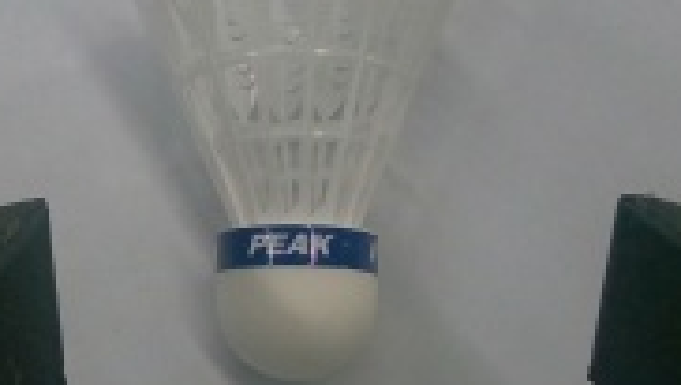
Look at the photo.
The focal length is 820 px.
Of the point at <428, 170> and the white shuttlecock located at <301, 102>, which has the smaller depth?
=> The white shuttlecock located at <301, 102>
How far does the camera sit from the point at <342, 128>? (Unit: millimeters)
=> 105 mm
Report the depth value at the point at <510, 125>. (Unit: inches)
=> 6 in
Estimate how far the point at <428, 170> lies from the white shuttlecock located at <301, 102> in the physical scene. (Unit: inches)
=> 2 in
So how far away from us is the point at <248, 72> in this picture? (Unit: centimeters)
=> 10 cm
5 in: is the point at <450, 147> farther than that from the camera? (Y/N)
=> Y
